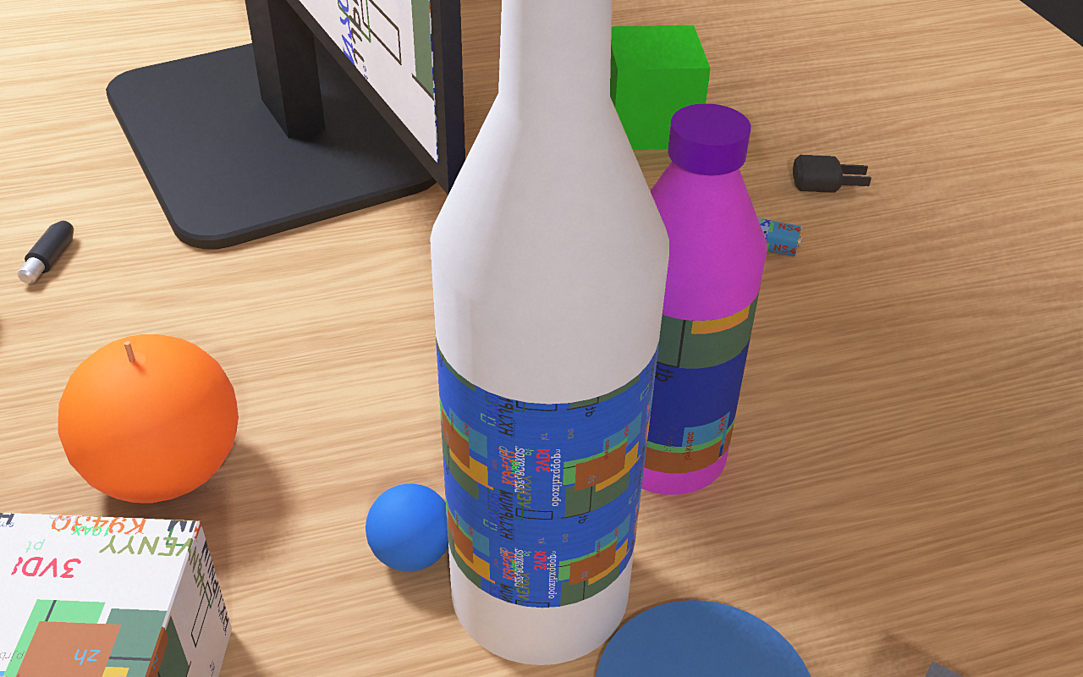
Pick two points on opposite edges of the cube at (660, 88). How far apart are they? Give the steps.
Physical size ≈ 8.1 cm
Opposite edges: (659, 25), (661, 148)
Apparent size = sqrt((661 - 659)^2 + (148 - 25)^2) = 123 px
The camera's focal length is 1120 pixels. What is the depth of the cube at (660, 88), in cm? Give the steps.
Depth = focal length * physical size / apparent size = 1120 * 8.1 / 123 = 73.8 cm
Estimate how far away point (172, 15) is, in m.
0.868
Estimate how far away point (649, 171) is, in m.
0.719
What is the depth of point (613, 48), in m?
0.718
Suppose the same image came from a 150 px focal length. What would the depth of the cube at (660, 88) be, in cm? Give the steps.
Depth = focal length * physical size / apparent size = 150 * 8.1 / 123 = 9.9 cm
